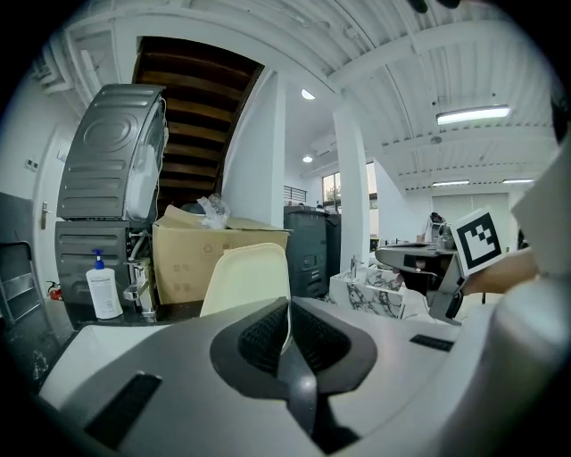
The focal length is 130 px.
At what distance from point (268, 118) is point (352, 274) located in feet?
4.661

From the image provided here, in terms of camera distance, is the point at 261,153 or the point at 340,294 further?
the point at 261,153

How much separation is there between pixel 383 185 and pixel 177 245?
21.506 feet

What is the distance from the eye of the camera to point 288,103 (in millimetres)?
2588

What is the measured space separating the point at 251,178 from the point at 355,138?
1.154 m

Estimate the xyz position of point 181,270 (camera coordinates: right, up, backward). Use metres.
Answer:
(-0.353, -0.139, -0.375)

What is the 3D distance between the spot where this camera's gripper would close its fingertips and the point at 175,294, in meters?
0.503

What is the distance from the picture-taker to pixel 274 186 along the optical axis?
2.774ft

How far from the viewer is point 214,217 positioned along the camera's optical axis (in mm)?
541

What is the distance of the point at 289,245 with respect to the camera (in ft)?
3.629

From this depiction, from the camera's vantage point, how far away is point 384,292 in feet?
1.872

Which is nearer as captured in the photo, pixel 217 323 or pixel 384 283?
pixel 217 323

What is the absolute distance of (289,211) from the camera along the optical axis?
43.06 inches

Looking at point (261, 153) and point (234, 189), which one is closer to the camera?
point (261, 153)

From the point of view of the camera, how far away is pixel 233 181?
5.278 feet

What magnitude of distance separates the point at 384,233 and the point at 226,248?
20.244 feet

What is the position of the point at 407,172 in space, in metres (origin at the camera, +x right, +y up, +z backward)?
(3.448, 1.630, -2.923)

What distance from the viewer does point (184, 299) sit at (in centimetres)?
38.2

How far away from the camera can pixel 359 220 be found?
1188mm

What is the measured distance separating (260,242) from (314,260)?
31.12 inches

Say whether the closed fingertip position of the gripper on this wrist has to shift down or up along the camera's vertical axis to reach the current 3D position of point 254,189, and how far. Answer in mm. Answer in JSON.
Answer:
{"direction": "up", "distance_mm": 376}

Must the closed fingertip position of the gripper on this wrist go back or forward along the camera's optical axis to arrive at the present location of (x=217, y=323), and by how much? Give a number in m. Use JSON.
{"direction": "back", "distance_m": 0.048}

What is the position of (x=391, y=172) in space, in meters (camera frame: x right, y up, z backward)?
(2.707, 1.475, -2.827)

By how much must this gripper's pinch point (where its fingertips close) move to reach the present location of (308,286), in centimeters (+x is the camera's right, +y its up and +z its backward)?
(18.5, -46.0, -103.1)

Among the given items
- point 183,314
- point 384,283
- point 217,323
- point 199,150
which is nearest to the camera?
point 217,323

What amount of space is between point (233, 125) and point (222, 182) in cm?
96.9

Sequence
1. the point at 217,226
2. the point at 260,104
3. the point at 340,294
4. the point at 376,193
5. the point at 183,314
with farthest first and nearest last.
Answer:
the point at 376,193 → the point at 260,104 → the point at 340,294 → the point at 217,226 → the point at 183,314
